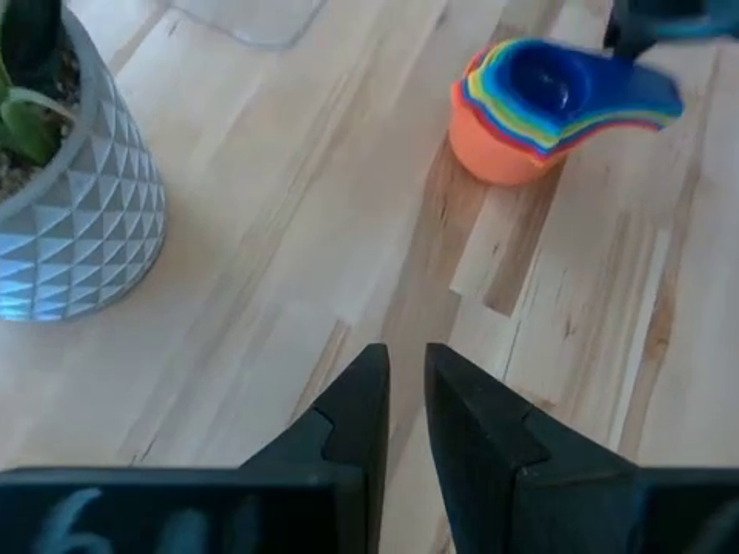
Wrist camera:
Question: Horizontal and vertical move so the jaws point at the potted plant @ column 17, row 205?
Answer: Left by 13.7 cm; up by 2.0 cm.

Question: Looking at the image, how far left or right of the fingertips is the plant pot @ column 42, row 260?
Answer: Left by 14.7 cm.

Question: The potted plant @ column 17, row 205 — how far ahead of the fingertips along the approach axis?
Answer: Around 8.1 cm.

Question: Tell me whether the jaws would still fall short of the plant pot @ column 42, row 260 once pushed 23 cm along their axis. (yes/no)
Answer: No.

